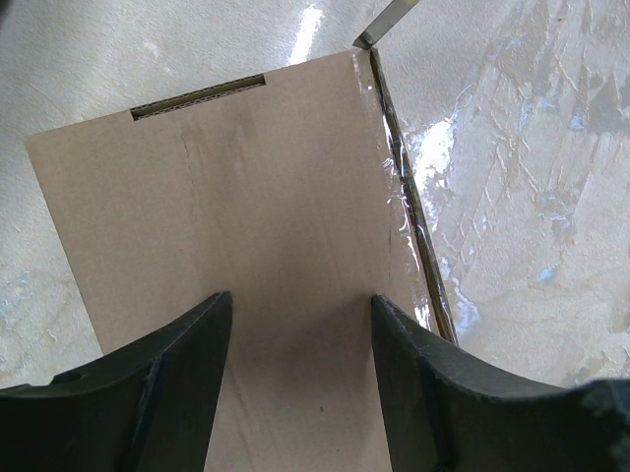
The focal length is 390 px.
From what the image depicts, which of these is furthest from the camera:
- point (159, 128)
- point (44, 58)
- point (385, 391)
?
point (44, 58)

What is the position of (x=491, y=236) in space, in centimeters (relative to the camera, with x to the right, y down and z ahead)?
(8.4, -0.1, 18.8)

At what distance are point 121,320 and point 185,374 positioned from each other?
6.2 cm

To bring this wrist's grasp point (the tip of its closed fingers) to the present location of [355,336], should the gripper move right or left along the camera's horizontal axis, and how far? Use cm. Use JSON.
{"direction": "right", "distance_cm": 2.2}

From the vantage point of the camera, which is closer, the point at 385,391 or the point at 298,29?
the point at 385,391

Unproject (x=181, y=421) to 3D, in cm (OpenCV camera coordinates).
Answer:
(-3.4, 4.5, 9.3)

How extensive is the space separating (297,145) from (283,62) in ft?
0.174

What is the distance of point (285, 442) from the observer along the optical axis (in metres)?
0.158

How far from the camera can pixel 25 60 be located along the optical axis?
0.162m

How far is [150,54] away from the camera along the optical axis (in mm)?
166

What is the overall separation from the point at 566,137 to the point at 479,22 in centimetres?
7.0

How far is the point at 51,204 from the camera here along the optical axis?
136 mm

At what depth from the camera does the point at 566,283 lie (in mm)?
194

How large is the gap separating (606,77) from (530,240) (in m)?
0.087

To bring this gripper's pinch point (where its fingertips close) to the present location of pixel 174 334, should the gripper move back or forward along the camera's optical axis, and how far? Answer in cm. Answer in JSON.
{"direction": "back", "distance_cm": 4.8}

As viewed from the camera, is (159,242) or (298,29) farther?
(298,29)

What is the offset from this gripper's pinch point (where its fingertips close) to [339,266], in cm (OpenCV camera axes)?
(1.5, -1.4, 0.2)

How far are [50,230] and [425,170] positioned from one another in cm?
17.3

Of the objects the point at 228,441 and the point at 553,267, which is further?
the point at 553,267

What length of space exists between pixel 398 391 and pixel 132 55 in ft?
0.561

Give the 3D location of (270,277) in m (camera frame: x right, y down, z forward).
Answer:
(-0.020, 0.015, 0.148)

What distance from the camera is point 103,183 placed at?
137mm

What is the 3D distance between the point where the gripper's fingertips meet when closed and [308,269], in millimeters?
13

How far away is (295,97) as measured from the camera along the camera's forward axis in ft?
0.464

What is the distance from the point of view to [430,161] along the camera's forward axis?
18.2cm

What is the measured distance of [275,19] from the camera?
16.9 cm

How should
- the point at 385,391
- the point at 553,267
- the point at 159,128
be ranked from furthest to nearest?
the point at 553,267 > the point at 159,128 > the point at 385,391
